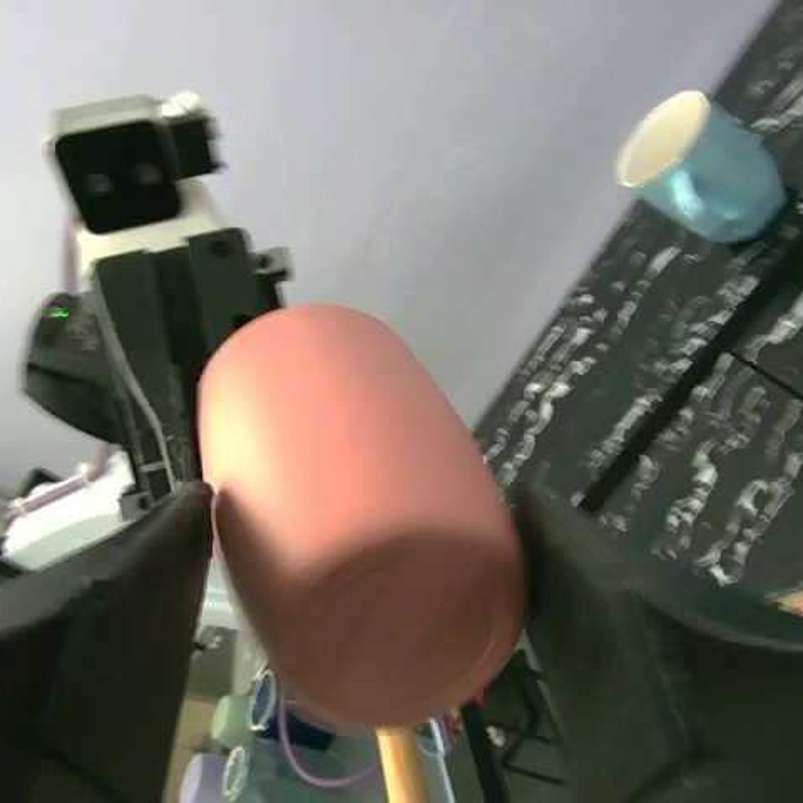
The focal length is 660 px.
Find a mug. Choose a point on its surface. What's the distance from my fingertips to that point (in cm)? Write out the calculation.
Where the fingertips would meet: at (361, 494), depth ≈ 14.9 cm
Mug: at (691, 163), depth ≈ 47.3 cm
Ahead = object depth − fingertip depth = 47.3 − 14.9 = 32.4 cm
Right of the fingertips ≈ 23.6 cm
Down from the fingertips ≈ -19.8 cm
Straight-line distance = √(ahead² + right² + down²) = √(32.4² + 23.6² + (-19.8)²) = 44.7 cm
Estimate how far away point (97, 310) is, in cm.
23.1
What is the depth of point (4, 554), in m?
0.486
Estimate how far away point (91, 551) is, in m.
0.100
